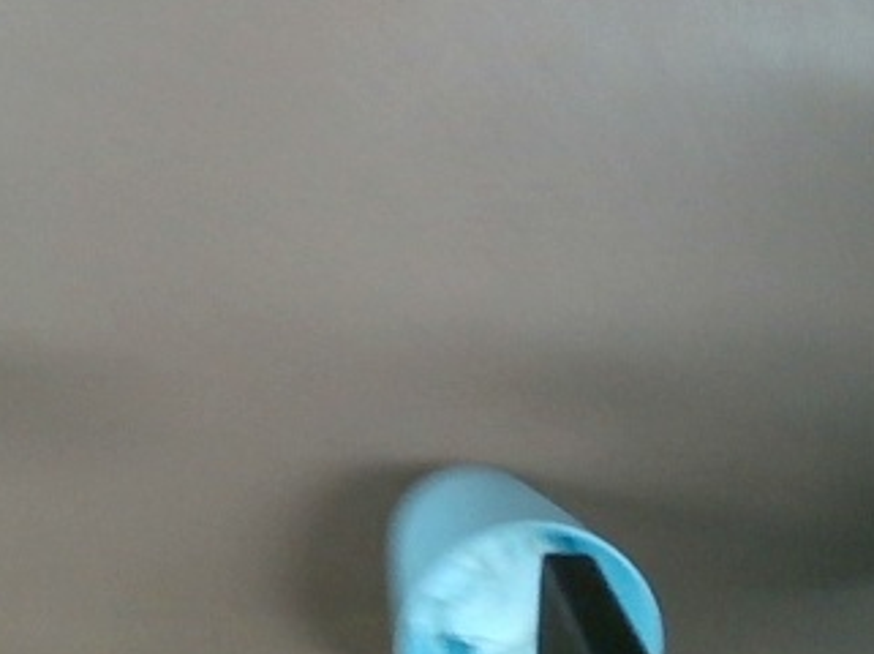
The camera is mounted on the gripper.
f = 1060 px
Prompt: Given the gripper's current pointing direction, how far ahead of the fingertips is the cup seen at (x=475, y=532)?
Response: 152 millimeters

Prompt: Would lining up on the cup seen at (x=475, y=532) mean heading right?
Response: yes

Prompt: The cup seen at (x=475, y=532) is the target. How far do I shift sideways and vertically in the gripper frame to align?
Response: right 63 millimeters; down 49 millimeters

